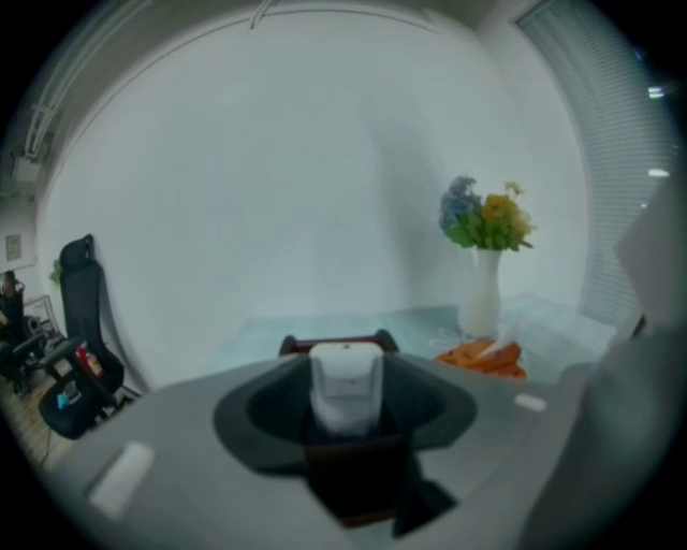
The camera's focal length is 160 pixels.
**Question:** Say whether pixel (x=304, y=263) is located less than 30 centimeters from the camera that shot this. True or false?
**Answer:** false

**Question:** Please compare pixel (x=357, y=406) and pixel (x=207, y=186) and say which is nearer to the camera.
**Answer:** pixel (x=357, y=406)

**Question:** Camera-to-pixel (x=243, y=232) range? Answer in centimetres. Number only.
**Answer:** 38.2

